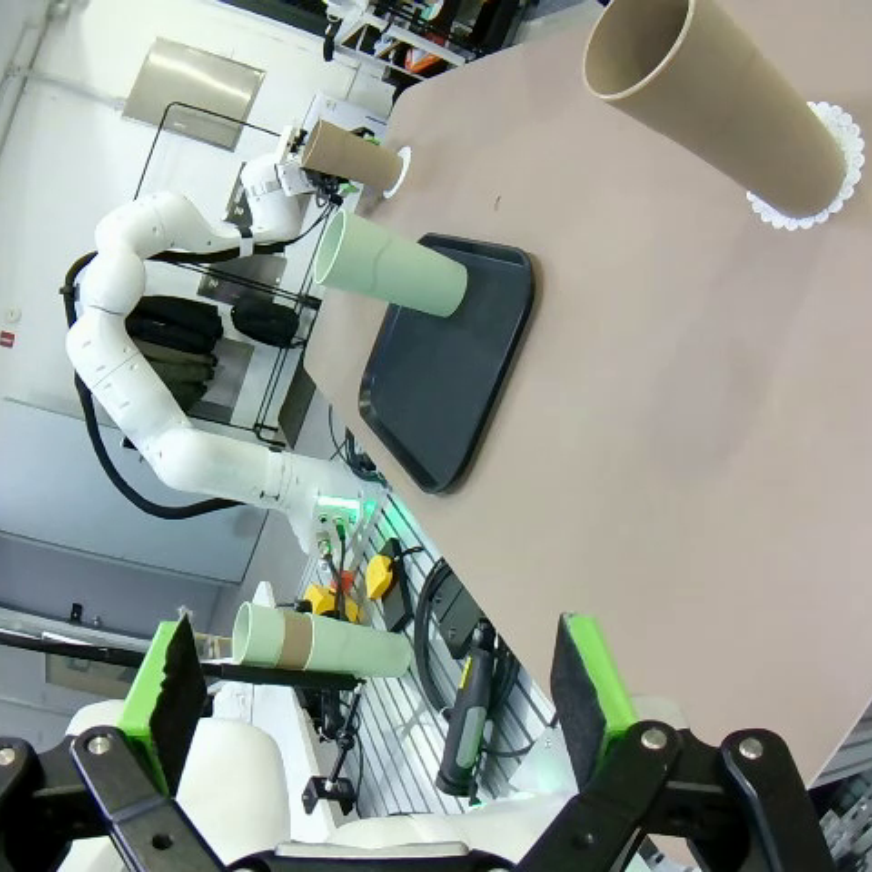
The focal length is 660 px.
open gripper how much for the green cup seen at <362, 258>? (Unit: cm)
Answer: 7.0 cm
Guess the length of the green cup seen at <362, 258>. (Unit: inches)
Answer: 6.9 in
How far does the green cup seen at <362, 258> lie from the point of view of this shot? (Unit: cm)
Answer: 66.5 cm
